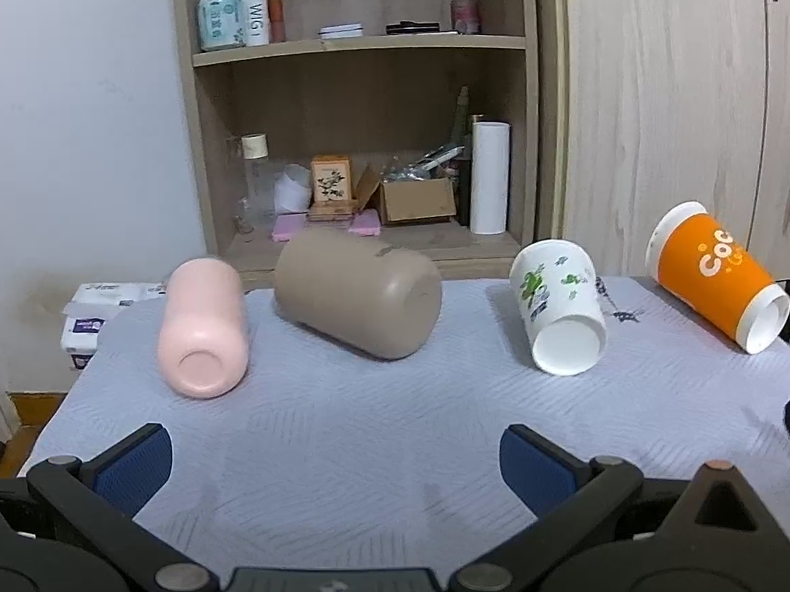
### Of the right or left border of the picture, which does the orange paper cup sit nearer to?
Right

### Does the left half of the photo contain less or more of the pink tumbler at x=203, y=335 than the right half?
More

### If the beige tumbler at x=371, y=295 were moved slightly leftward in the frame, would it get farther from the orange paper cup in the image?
Yes

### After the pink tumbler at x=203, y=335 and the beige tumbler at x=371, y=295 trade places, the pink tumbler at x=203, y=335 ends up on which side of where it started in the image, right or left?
Right

